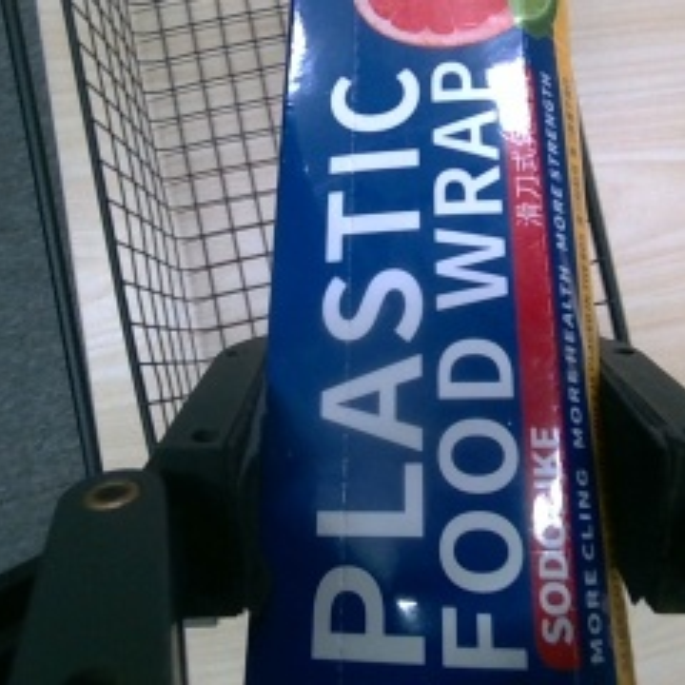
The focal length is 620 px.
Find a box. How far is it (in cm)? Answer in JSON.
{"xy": [443, 577], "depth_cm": 7.6}
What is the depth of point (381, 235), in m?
0.090
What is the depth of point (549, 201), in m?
0.089
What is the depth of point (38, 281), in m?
0.914
